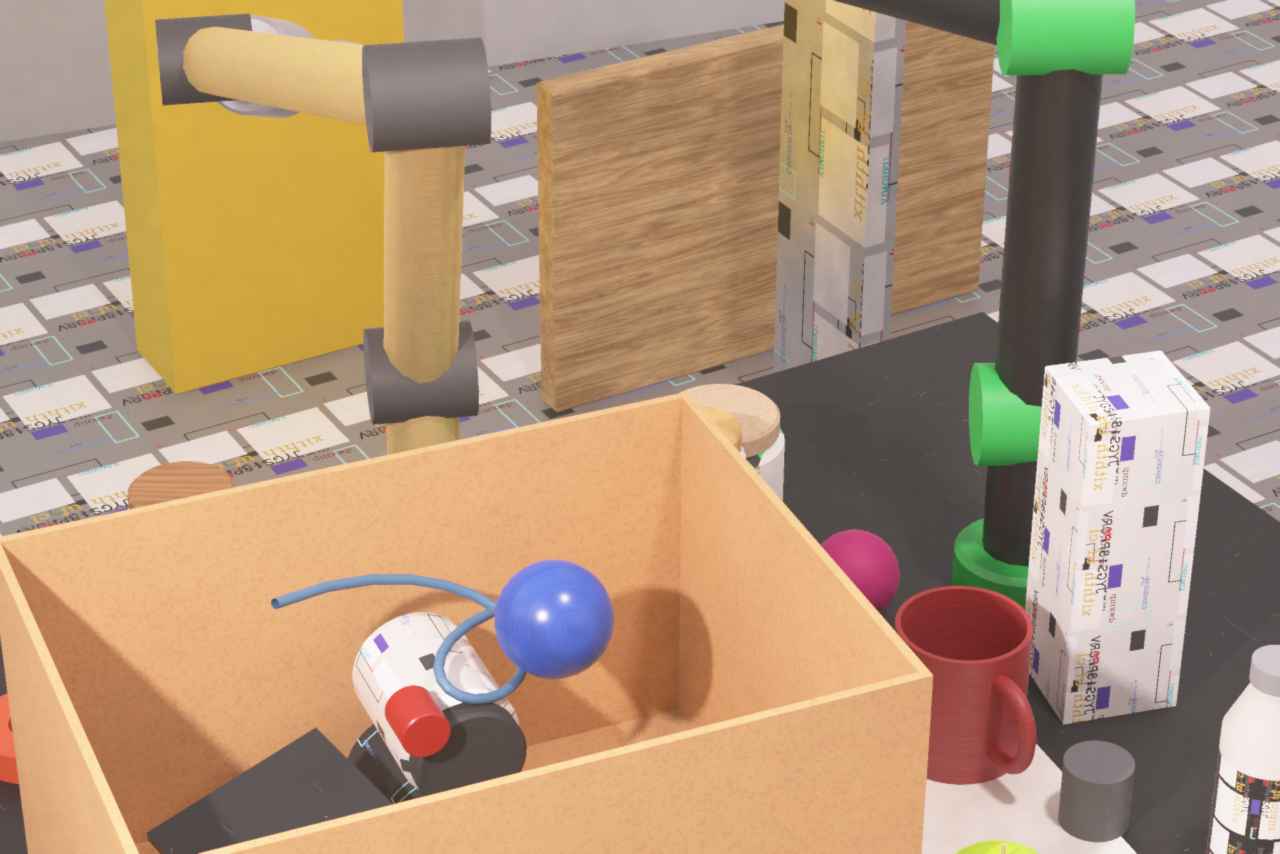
[request] Which has more distance from the camera: the ball at [554, 619] or pixel [149, 385]?
[reply] Pixel [149, 385]
[request] Give me the depth of pixel [188, 763]. I need it in m.
[reply] 1.7 meters
[request] Please tell me the depth of the box at [1114, 534] as seen from the camera. I need it in m.
[reply] 1.8 meters
[request] Range to the cylinder at [417, 721]? I need it in m.
[reply] 1.6 meters
[request] whats closer to the camera pixel [914, 638] or pixel [593, 213]
[reply] Pixel [914, 638]
[request] At what distance from the camera does pixel [200, 714] appear? I need it in m.
[reply] 1.7 meters
